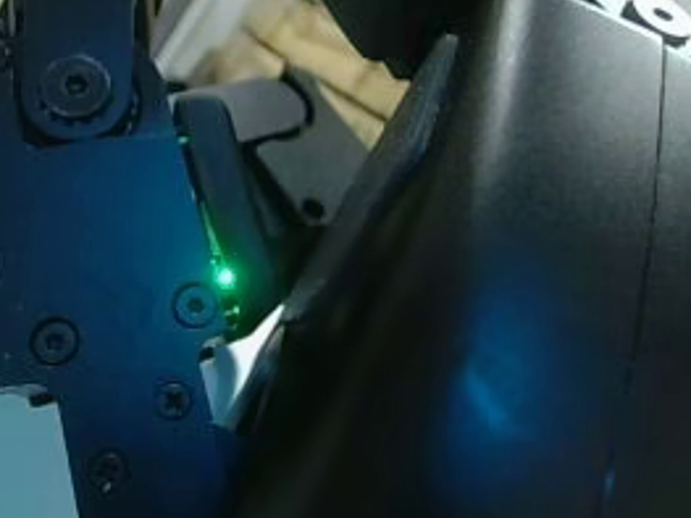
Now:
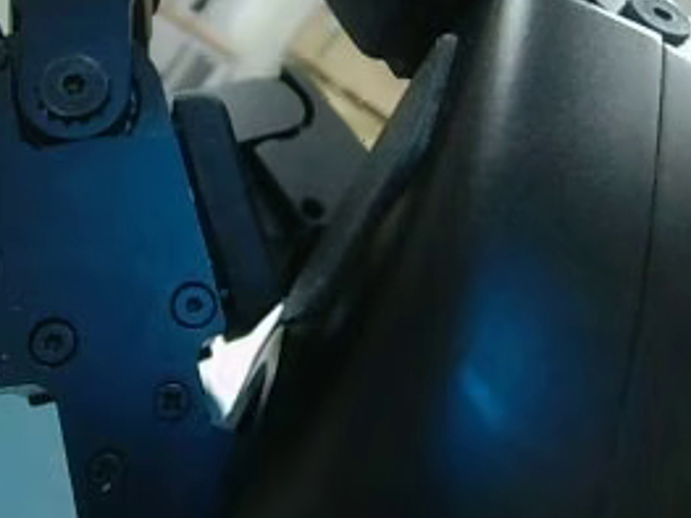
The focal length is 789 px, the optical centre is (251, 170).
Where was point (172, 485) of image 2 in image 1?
on the gripper
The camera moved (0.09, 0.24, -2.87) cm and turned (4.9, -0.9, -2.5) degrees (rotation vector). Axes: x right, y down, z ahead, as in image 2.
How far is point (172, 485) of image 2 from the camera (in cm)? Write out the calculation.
Match in image 1: it moves with the camera, so can't triangulate
Depth by eye ≈ 6.9 cm
